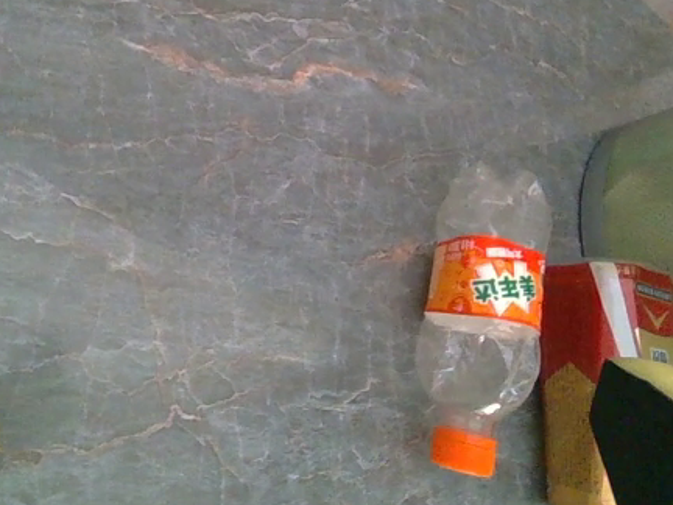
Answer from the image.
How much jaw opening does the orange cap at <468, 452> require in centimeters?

1.8 centimeters

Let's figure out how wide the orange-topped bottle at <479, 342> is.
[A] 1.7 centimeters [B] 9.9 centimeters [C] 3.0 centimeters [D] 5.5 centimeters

D

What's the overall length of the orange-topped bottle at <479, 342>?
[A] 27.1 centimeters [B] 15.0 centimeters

B

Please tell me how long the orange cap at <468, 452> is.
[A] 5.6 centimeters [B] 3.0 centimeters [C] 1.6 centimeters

B

